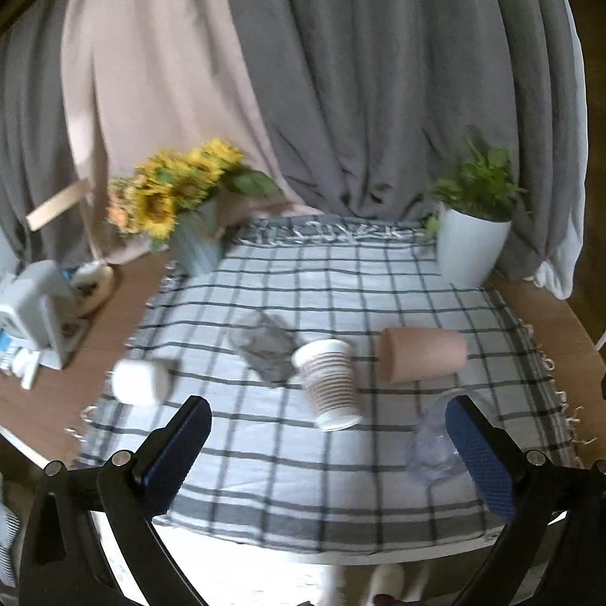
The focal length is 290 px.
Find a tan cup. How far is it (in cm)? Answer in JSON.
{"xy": [410, 354], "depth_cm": 32.7}
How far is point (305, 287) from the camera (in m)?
0.523
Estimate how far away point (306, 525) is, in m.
0.239
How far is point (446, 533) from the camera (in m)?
0.219
